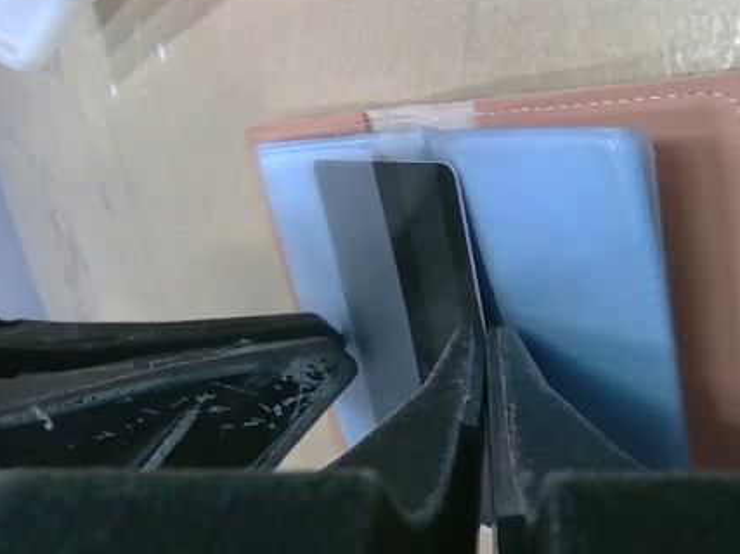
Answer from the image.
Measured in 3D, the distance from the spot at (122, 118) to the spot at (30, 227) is 13in.
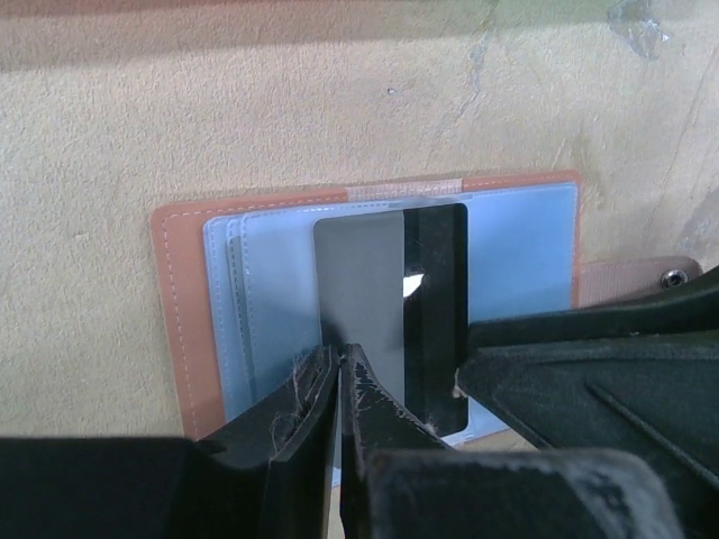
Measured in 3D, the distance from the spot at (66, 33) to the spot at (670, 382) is 7in.
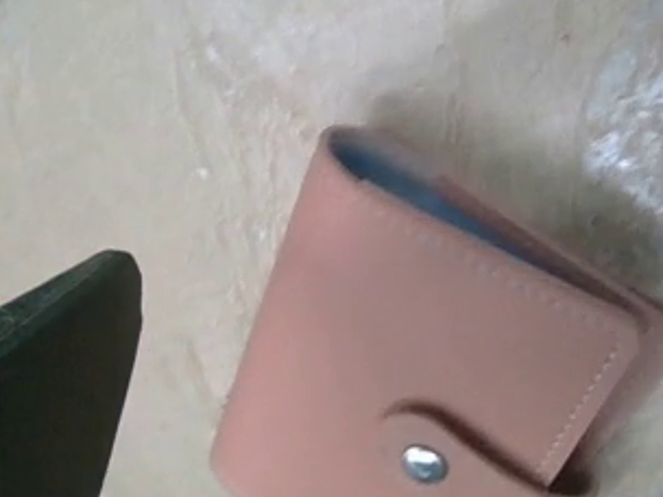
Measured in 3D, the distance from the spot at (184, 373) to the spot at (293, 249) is 3in.
